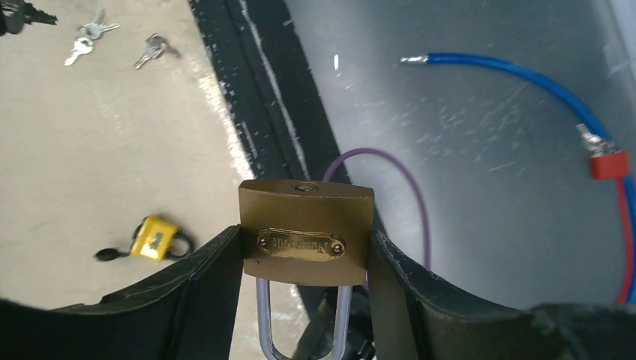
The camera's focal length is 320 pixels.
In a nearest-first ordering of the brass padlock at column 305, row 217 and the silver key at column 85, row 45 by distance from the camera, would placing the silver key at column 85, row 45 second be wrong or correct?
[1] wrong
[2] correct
2
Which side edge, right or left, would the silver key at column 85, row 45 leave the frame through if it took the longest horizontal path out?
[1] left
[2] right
2
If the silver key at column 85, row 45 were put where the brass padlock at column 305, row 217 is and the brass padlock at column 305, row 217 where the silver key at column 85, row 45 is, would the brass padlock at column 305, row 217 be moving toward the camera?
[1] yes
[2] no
2
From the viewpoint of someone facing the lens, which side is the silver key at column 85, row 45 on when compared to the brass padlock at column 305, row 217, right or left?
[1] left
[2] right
2
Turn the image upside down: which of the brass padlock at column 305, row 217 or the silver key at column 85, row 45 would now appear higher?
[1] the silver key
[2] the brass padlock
2
